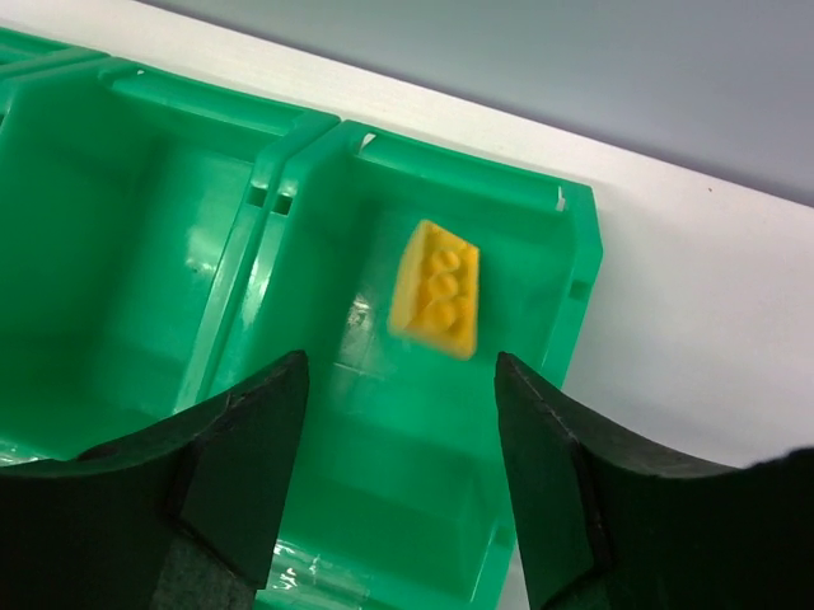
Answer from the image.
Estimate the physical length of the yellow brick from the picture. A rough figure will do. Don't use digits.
Five centimetres.
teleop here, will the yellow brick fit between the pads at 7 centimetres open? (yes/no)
Yes.
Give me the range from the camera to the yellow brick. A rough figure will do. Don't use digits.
Twenty-two centimetres.
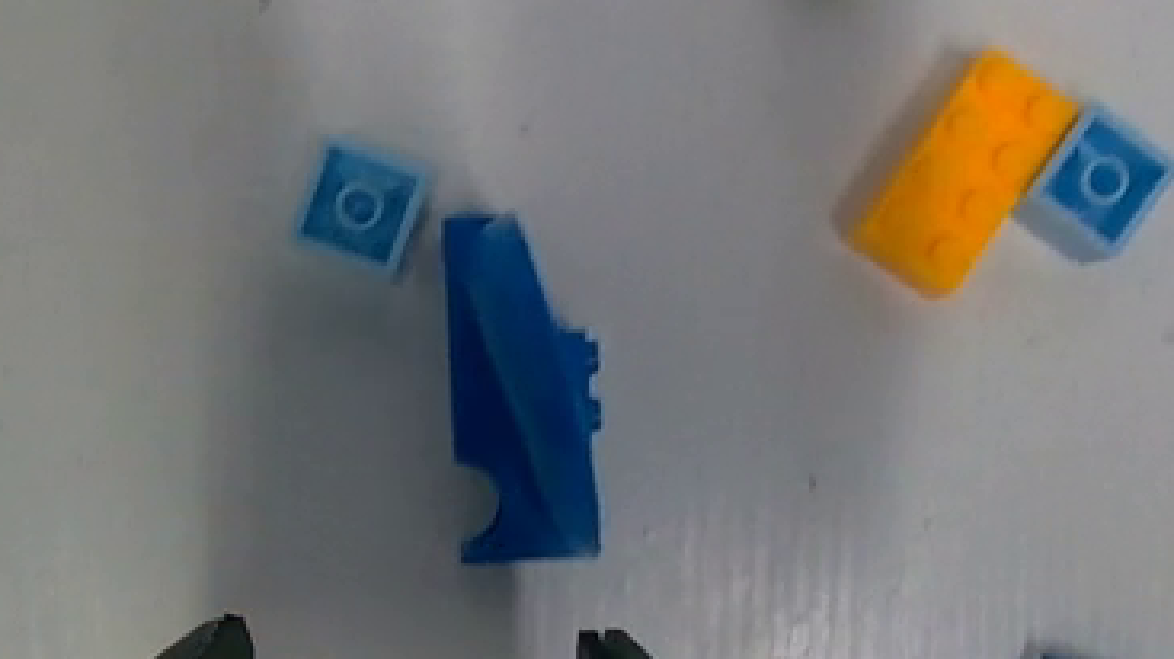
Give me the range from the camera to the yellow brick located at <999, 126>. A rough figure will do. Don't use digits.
Eighteen centimetres.
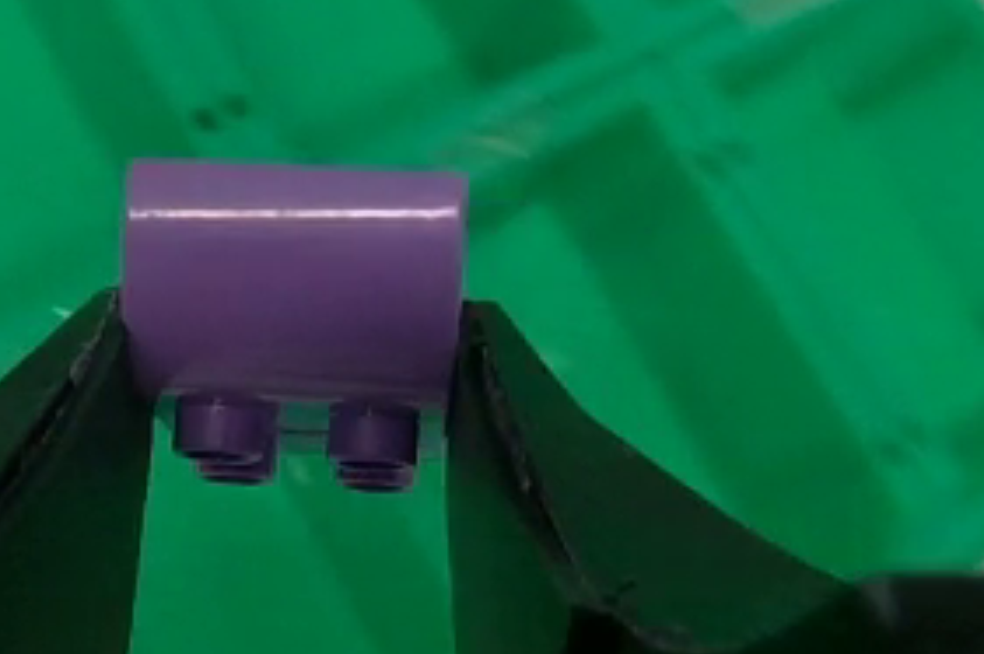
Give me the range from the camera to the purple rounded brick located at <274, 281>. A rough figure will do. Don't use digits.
Thirteen centimetres.
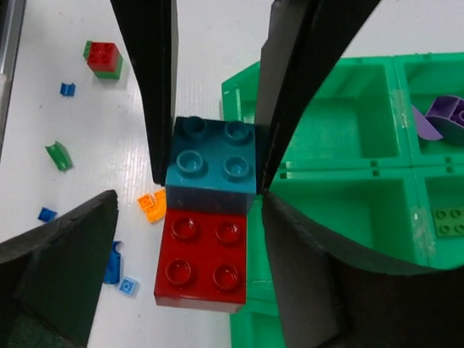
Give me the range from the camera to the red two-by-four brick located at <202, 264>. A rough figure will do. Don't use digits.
Twelve centimetres.
